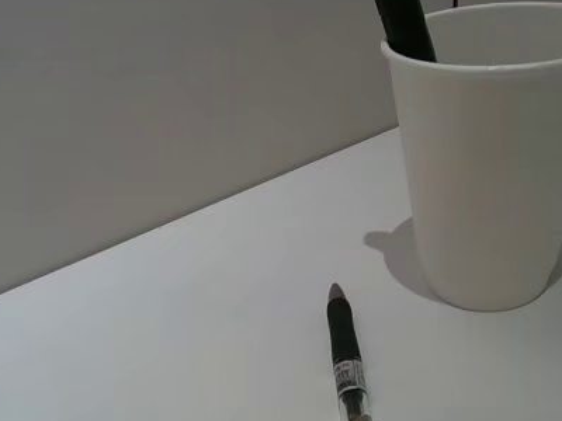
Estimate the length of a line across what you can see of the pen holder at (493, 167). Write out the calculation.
Real span ~ 12.2 cm
Edge pixels: (499, 5), (546, 280)
Span in pixels = sqrt((546 - 499)**2 + (280 - 5)**2) = 279 px
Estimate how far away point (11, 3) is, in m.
0.246
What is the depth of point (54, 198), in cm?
29.4
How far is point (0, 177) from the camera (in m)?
0.274
